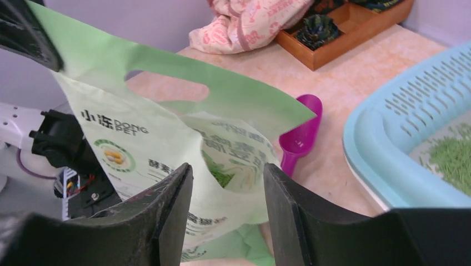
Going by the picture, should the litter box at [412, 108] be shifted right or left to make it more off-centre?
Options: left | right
right
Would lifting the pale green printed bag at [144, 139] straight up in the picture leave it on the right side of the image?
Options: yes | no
no
